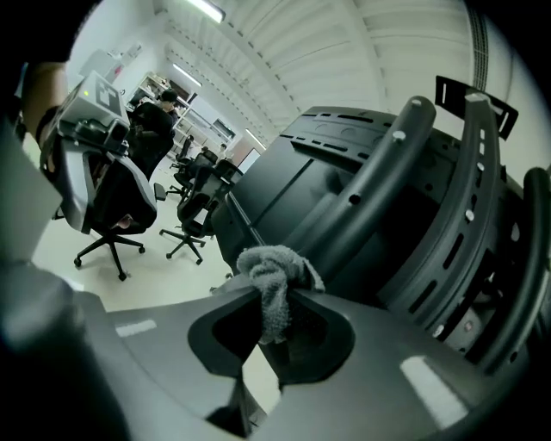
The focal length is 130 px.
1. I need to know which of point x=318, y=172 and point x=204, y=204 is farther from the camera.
Point x=204, y=204.
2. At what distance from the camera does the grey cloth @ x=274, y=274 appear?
Roughly 8 centimetres.
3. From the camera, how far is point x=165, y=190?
Roughly 206 centimetres.
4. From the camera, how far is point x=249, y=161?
Roughly 235 centimetres.
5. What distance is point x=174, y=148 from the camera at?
Roughly 355 centimetres.
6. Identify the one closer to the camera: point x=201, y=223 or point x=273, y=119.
Point x=201, y=223.
